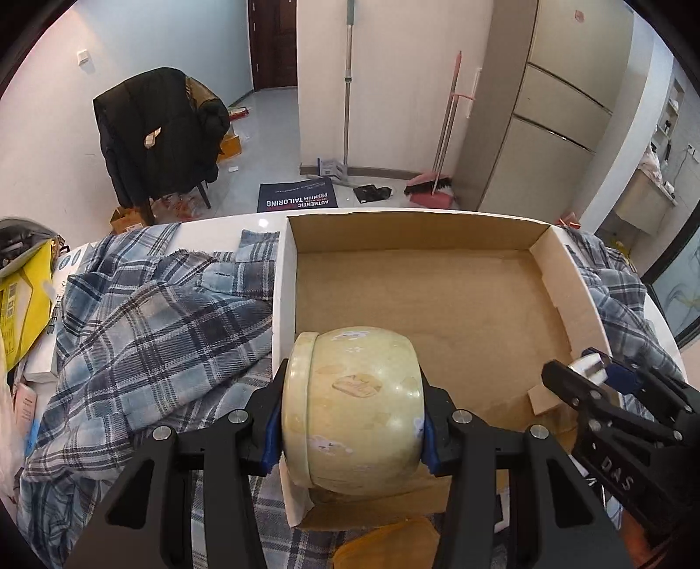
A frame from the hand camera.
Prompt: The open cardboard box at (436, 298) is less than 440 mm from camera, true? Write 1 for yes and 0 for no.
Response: 1

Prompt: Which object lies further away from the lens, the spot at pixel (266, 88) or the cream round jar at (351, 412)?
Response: the spot at pixel (266, 88)

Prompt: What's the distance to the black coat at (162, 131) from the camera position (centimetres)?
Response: approx. 76.5 cm

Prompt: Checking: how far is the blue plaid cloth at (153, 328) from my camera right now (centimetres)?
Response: approx. 15.1 cm

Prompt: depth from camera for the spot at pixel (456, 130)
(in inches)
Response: approx. 47.3 in

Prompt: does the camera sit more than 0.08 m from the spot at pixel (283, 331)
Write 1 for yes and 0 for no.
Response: 1

